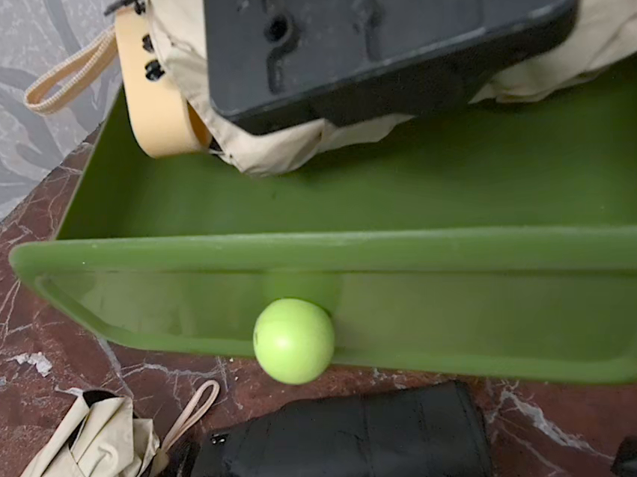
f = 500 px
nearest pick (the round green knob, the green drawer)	green drawer
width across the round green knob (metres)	0.02
